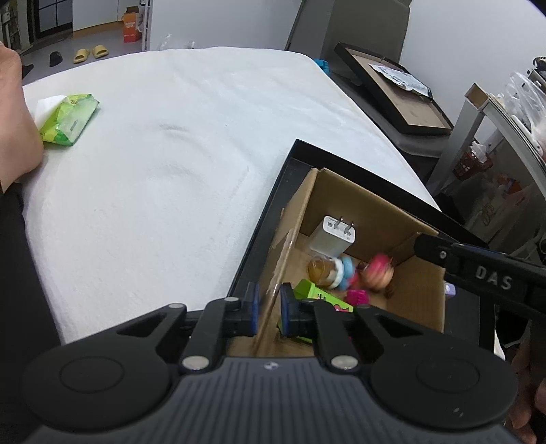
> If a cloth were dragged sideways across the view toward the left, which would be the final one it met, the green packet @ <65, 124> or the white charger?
the green packet
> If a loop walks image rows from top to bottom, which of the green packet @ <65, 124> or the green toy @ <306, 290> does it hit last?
the green toy
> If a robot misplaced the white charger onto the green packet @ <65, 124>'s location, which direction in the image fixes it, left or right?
right
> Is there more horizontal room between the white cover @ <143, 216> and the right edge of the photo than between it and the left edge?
yes
